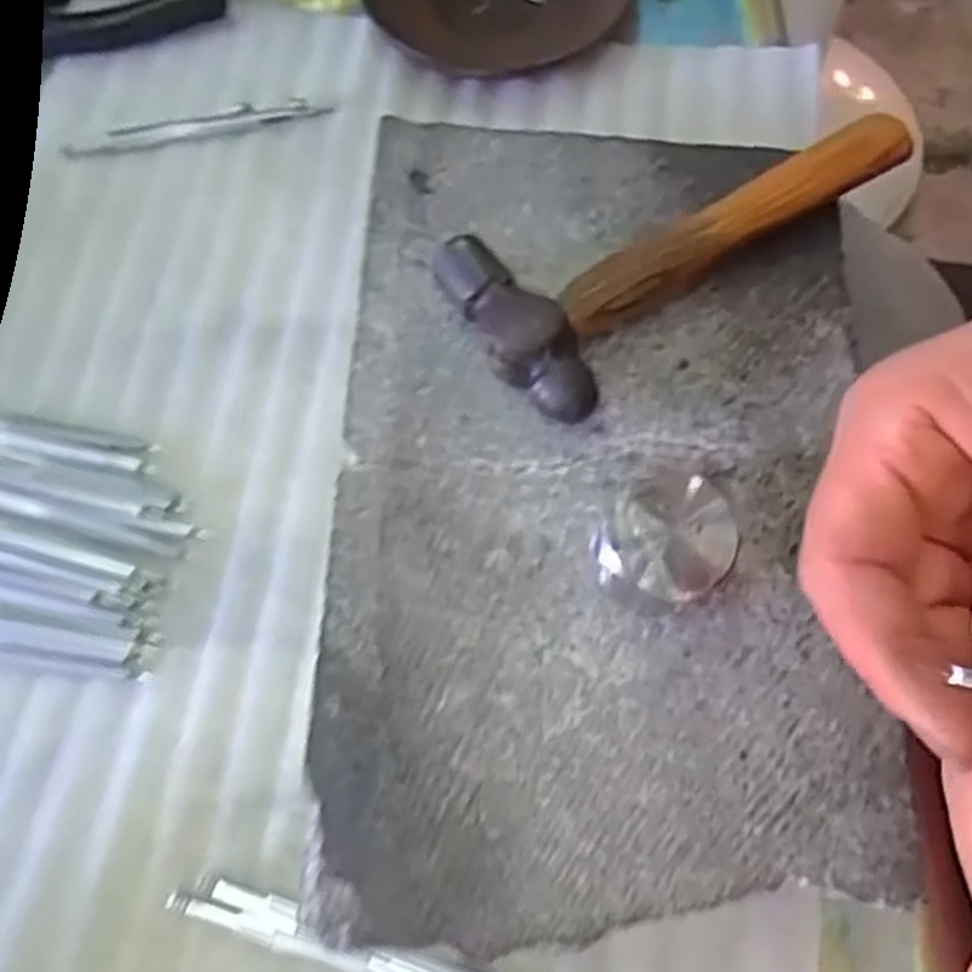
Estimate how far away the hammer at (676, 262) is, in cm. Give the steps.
Edges: (433, 277), (911, 138)
Real span across the line of sight ~ 15.2 cm
Apparent span = sqrt((911 - 433)**2 + (277 - 138)**2) = 498 px
Focal length ~ 900 px
Depth = focal length * real span / apparent span = 900 * 15.2 / 498 = 27.5 cm
